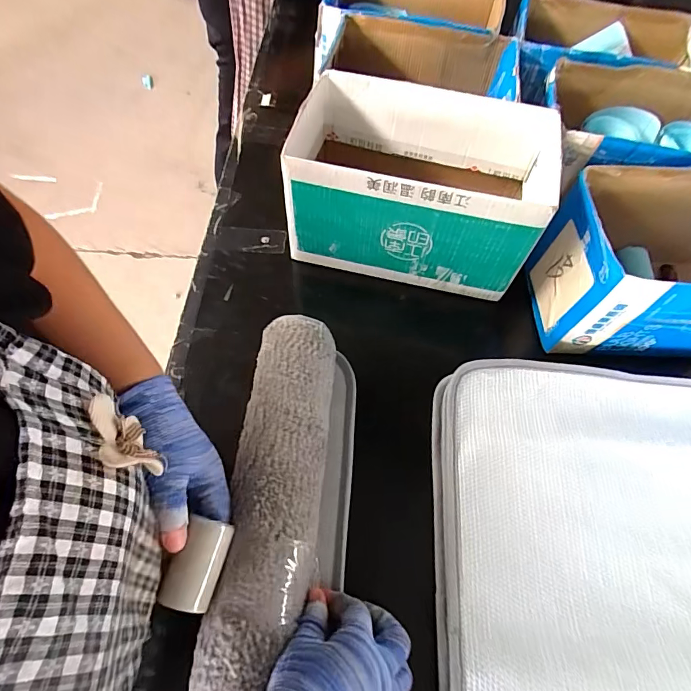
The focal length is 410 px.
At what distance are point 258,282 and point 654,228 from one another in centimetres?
54.0

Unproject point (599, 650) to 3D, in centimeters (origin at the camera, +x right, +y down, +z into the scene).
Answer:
(21.7, 26.1, 35.2)

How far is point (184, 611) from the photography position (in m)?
0.309

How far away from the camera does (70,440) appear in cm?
19.1

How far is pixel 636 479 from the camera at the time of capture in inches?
16.77

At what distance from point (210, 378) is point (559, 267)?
1.469 feet

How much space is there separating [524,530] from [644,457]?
0.158m

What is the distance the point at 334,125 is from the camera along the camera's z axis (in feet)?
1.844

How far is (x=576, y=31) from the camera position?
68.5 centimetres

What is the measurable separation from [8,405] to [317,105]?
47.8 centimetres

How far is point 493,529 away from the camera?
402mm

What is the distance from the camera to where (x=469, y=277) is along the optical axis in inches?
20.76

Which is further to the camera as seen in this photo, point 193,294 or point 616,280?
point 193,294

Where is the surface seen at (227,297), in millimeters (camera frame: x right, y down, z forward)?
(-158, -64, 550)

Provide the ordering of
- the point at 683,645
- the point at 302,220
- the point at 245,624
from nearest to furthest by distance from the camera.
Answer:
the point at 245,624 → the point at 683,645 → the point at 302,220

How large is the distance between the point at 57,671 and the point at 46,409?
10.8 cm

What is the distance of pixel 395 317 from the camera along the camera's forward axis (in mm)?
615

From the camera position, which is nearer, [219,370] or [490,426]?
[490,426]

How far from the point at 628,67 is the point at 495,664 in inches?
28.60

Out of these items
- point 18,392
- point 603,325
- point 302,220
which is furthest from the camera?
point 302,220

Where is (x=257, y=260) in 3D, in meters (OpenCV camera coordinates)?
(-0.124, -0.120, 0.582)

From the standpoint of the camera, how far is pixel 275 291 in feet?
1.820
